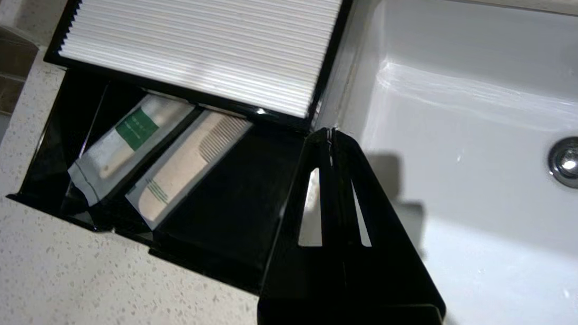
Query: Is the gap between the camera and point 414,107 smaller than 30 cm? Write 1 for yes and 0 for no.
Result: 0
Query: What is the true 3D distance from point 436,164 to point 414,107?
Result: 7.3 cm.
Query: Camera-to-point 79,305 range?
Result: 30.0 cm.
